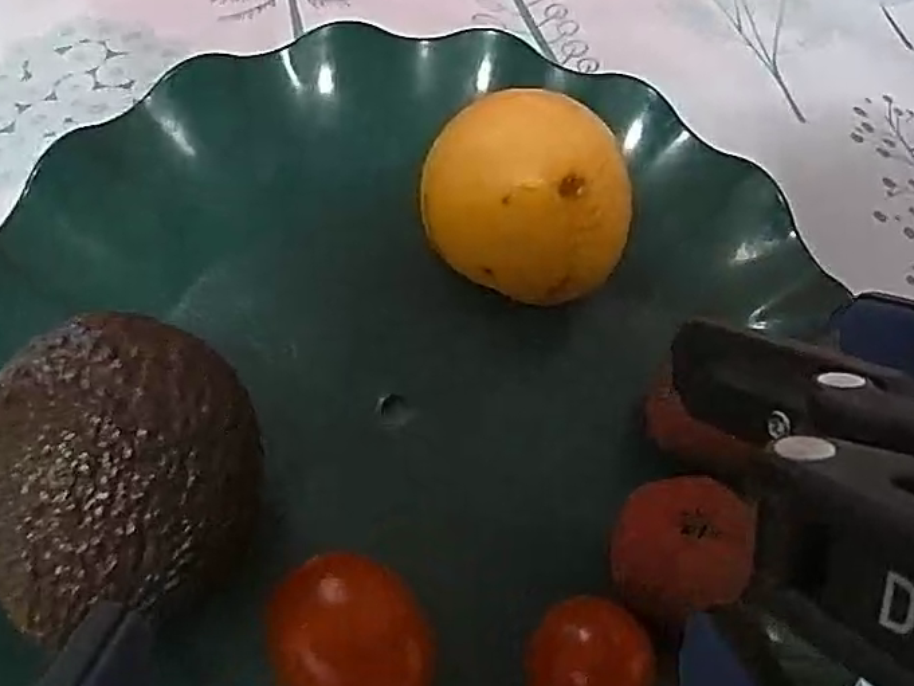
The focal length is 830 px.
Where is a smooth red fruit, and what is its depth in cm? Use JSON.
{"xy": [348, 632], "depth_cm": 15.5}
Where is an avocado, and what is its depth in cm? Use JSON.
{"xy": [117, 439], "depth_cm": 14.3}
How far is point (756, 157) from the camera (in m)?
0.26
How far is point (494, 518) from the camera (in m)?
0.19
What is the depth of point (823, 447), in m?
0.08
